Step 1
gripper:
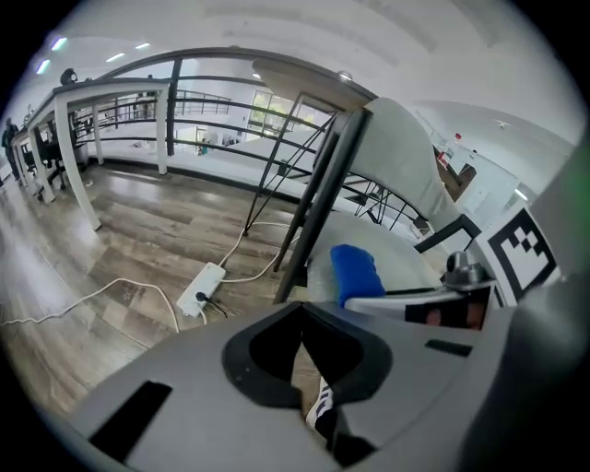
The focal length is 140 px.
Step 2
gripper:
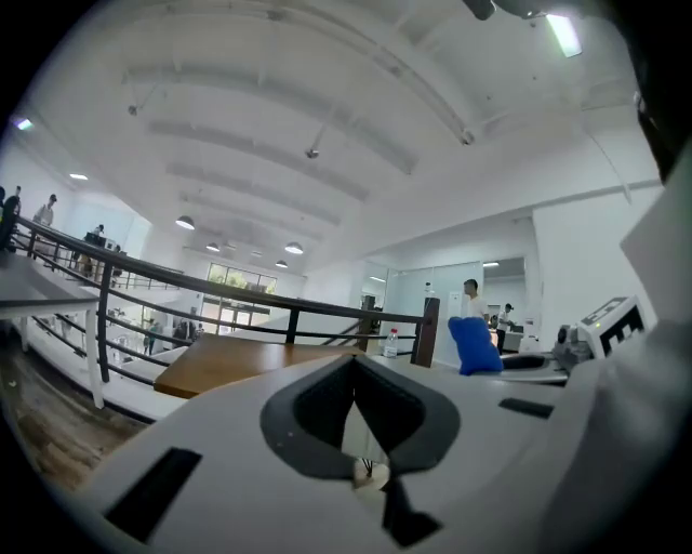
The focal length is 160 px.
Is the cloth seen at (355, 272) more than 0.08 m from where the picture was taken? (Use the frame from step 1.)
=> yes
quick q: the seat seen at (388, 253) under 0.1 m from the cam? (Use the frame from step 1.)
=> no
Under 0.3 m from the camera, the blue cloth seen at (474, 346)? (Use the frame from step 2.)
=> yes
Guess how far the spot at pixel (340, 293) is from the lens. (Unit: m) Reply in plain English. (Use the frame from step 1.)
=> Seen from the camera, the spot at pixel (340, 293) lies at a depth of 0.137 m.
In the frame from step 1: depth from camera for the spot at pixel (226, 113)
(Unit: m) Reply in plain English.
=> As far as I can tell, the spot at pixel (226, 113) is 0.827 m from the camera.
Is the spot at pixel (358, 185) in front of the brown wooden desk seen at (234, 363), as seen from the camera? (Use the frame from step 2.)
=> no
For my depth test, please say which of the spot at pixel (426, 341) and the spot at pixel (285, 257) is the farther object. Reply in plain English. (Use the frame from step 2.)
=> Depth comparison of the spot at pixel (426, 341) and the spot at pixel (285, 257): the farther is the spot at pixel (285, 257).
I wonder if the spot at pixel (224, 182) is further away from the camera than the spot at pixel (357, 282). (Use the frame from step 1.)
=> yes
